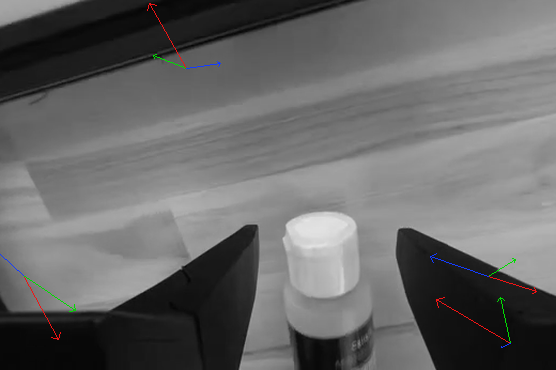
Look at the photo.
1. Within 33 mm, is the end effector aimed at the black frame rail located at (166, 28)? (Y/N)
N
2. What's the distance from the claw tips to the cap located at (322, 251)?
roughly 8 mm
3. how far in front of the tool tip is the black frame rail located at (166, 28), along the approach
roughly 17 mm
